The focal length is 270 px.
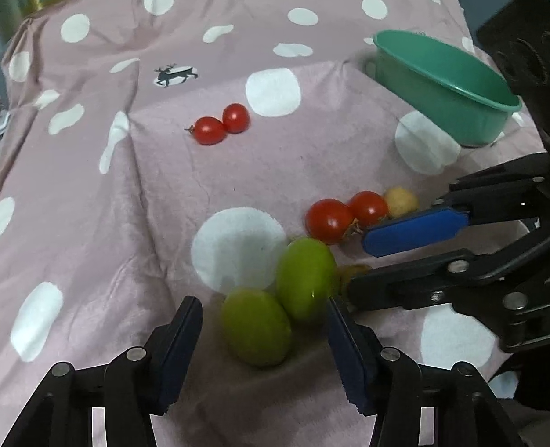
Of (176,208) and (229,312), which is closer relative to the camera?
(229,312)

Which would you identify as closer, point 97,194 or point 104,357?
point 104,357

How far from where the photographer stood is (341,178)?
0.221 m

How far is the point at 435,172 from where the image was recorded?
21.2cm

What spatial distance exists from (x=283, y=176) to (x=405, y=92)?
165 mm

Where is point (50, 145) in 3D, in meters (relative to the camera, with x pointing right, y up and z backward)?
(-0.306, 0.111, -0.267)

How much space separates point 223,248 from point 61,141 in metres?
0.296

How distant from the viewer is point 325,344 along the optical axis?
12.5cm

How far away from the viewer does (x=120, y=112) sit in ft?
0.770

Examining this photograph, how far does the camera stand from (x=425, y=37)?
0.289m

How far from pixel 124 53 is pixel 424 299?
63.3 centimetres

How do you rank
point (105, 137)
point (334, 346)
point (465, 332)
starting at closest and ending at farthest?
1. point (334, 346)
2. point (465, 332)
3. point (105, 137)

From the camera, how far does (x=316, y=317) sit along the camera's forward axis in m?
0.131

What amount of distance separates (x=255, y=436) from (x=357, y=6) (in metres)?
0.774

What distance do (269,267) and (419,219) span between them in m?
0.098

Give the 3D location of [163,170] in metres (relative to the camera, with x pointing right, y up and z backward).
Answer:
(-0.098, 0.047, -0.223)

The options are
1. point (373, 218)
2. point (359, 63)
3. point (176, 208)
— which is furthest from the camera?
point (359, 63)

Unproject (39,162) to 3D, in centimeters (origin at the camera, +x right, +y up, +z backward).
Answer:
(-30.7, 8.3, -24.9)

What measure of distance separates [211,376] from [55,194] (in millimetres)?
251

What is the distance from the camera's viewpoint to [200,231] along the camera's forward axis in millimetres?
192

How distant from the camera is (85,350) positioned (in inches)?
4.85

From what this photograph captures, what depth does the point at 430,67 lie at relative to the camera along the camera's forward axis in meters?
0.318

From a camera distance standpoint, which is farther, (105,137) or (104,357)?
(105,137)
